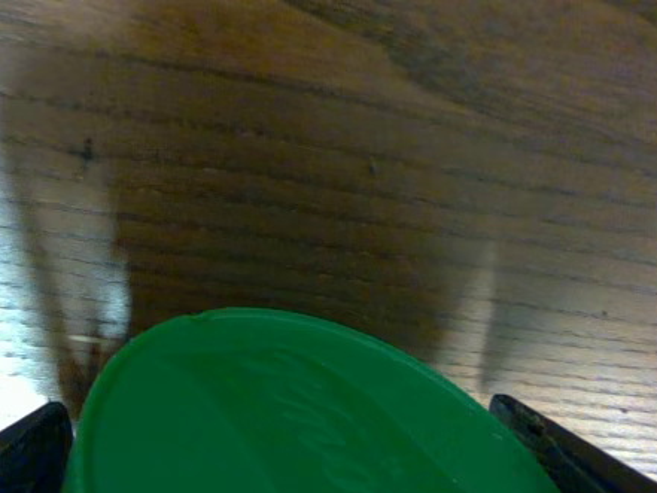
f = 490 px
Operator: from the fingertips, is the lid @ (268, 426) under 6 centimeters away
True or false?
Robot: true
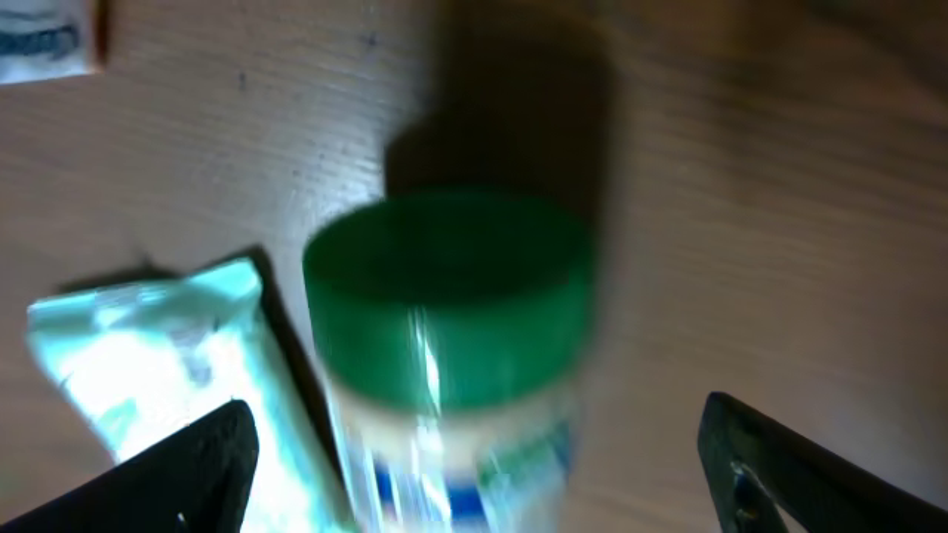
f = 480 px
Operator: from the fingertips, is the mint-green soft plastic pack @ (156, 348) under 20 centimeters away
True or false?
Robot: true
